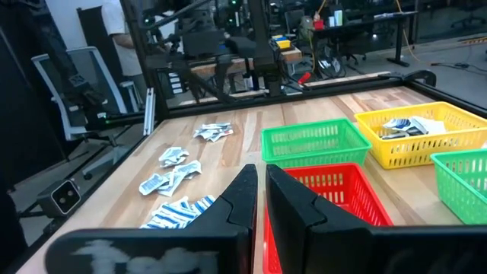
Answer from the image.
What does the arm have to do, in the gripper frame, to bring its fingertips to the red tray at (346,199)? right: 4.7 inches / down: 4.9 inches / forward: 6.4 inches
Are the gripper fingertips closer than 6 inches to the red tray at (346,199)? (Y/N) N
